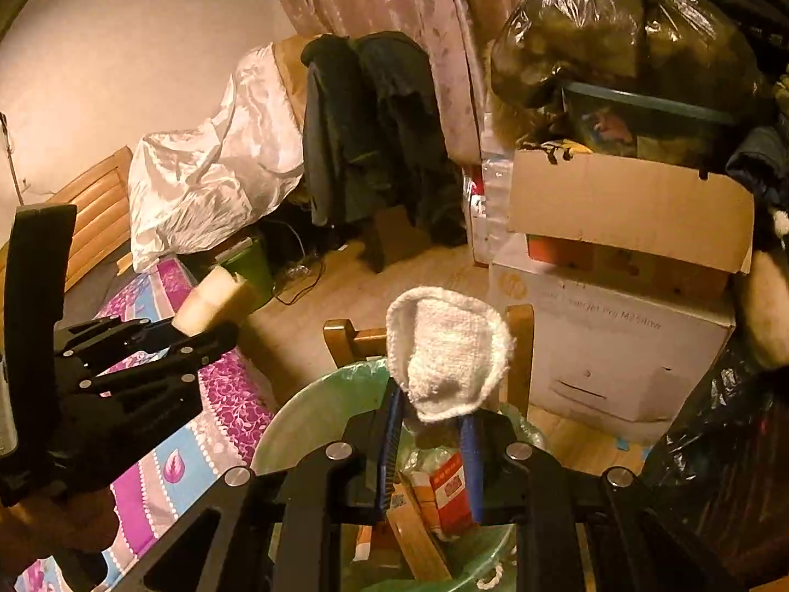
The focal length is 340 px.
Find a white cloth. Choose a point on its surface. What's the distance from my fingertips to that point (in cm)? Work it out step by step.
Where the fingertips would meet: at (432, 394), depth: about 12.9 cm
White cloth: at (449, 344), depth: about 10.3 cm
Ahead = object depth - fingertip depth = 10.3 - 12.9 = -2.6 cm
Right of the fingertips: about 0.5 cm
Down from the fingertips: about -2.4 cm
Total distance = sqrt(ahead^2 + right^2 + down^2) = sqrt((-2.6)^2 + 0.5^2 + (-2.4)^2) = 3.6 cm
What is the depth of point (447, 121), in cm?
103.6
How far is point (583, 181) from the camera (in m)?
0.422
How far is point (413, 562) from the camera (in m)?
0.234
